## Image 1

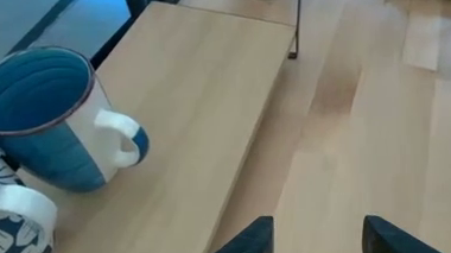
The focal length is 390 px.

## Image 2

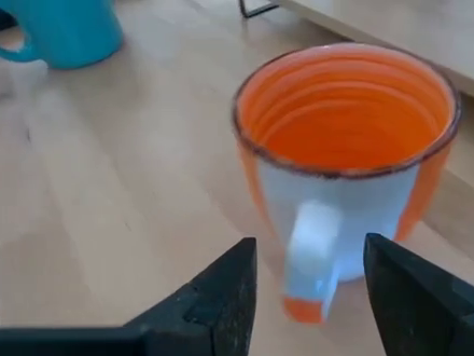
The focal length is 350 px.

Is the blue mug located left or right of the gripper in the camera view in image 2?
Left
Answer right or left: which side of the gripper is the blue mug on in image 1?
Left
